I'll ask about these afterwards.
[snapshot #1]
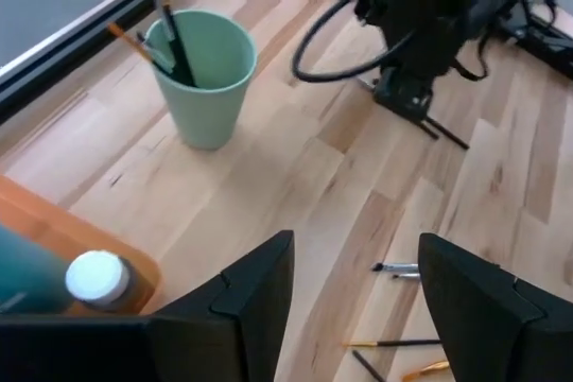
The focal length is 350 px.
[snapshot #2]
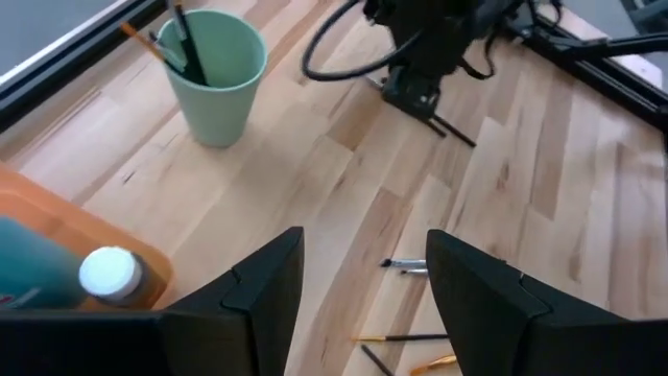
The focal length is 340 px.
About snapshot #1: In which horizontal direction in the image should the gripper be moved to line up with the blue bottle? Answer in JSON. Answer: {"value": "left"}
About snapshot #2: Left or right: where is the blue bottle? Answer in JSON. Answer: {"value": "left"}
